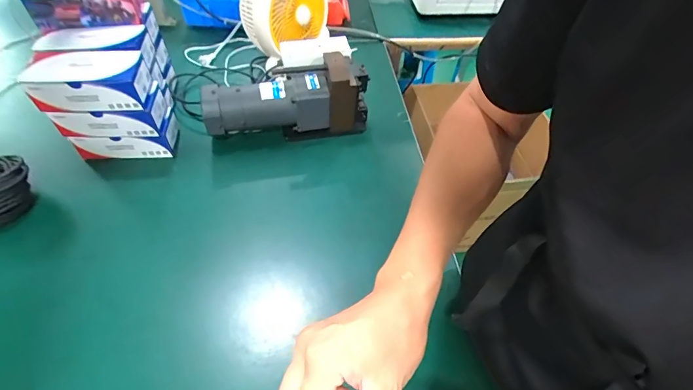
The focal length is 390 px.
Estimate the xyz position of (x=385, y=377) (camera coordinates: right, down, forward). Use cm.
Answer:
(2.7, 12.8, 27.1)

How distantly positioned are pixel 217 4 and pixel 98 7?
14.04 inches

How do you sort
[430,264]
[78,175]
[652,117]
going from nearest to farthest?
[652,117] < [430,264] < [78,175]

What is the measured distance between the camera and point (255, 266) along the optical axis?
26.37 inches

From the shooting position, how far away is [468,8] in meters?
1.08

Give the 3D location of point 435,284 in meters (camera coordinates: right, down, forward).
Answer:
(0.072, 0.073, 0.313)

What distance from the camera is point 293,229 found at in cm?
69.7

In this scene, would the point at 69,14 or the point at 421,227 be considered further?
the point at 69,14

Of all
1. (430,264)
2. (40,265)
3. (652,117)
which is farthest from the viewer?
(40,265)

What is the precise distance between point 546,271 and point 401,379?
16.9 cm

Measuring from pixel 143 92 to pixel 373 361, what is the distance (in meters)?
0.60

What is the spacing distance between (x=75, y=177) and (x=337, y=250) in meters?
0.49

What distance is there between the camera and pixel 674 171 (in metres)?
0.21

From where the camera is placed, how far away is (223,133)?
0.74m

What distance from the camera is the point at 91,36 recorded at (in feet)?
2.23

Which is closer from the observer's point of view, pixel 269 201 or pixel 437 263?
pixel 437 263

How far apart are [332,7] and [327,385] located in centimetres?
92.4

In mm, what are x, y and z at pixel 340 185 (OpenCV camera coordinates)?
(-11, -19, 758)

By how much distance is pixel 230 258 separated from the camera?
2.183 feet

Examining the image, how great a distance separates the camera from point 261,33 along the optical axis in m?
0.89

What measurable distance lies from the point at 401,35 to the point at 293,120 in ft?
1.69

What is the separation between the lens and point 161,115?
0.72m

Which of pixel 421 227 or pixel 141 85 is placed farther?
pixel 141 85
